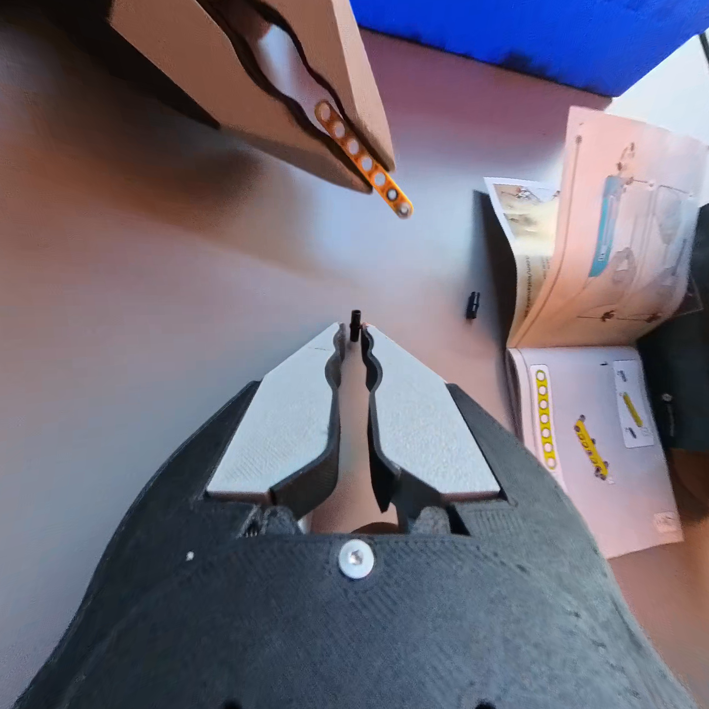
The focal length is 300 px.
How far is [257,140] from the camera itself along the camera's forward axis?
0.117m

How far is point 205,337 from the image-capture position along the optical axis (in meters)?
0.139

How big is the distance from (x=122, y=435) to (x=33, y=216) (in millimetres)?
105

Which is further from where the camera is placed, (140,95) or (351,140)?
(140,95)

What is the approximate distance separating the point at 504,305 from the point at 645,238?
0.073 metres

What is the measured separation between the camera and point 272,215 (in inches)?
6.30

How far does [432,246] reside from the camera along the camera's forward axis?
18.2 cm

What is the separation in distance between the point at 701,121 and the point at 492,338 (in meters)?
0.355

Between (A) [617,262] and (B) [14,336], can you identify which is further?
(A) [617,262]

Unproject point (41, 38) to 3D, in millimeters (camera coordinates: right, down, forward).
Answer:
(-155, -157, 148)

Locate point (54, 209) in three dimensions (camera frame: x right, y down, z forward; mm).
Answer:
(-135, -66, 134)

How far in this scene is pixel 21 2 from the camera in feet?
0.488

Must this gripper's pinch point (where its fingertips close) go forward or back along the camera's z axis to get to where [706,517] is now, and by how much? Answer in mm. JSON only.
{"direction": "forward", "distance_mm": 37}

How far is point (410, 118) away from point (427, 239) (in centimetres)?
8.9

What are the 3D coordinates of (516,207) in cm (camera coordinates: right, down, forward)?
(10.2, -9.3, 18.9)

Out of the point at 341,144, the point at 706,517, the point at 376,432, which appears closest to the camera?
the point at 376,432

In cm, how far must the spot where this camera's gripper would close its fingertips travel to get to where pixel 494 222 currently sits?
12.8

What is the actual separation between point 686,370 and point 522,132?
19.7 centimetres

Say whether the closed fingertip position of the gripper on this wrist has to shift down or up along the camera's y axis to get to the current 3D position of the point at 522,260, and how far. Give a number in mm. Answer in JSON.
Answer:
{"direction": "up", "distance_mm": 39}

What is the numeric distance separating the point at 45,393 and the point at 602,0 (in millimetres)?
379

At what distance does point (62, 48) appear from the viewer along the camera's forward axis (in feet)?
0.490

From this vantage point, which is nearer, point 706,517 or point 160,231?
point 160,231

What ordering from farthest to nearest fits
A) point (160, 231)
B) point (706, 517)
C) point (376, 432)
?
point (706, 517) → point (160, 231) → point (376, 432)

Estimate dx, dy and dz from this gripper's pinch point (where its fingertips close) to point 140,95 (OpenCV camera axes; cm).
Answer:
(-11.1, -12.1, 0.2)

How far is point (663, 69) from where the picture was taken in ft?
0.957

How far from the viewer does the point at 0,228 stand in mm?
127

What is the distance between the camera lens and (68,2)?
97 millimetres
